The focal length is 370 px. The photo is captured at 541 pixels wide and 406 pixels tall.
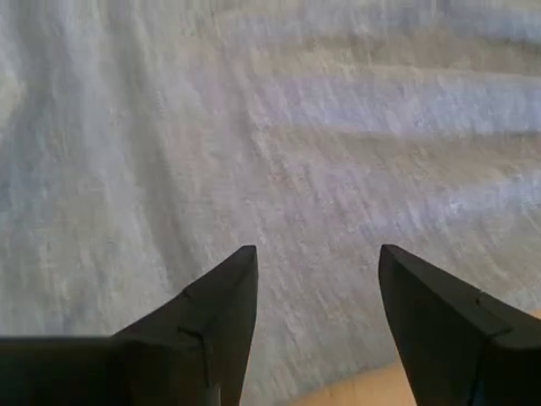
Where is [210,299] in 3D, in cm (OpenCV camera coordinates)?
(-1.1, 1.8, 7.0)

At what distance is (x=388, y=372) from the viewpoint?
5.48 inches

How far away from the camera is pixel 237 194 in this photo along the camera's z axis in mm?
158

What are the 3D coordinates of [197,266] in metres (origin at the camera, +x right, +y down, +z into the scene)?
(-0.030, 0.026, 0.153)

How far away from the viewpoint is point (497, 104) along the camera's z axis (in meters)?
0.153

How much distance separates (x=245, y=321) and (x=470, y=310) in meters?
0.046

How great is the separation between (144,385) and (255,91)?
14.7 cm

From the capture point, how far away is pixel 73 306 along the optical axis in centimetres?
15.4

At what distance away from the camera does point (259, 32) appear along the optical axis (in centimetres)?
17.3

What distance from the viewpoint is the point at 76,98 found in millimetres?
173

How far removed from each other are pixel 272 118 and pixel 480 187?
0.309 ft

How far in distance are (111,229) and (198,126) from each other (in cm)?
5.9

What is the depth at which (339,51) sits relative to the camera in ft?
0.548

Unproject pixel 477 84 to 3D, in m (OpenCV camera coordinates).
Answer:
(0.091, -0.052, 0.156)

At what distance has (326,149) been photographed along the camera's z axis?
158 mm

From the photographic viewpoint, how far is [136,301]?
5.99 inches

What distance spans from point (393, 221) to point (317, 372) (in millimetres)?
68

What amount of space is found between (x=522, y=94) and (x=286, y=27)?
11.0cm
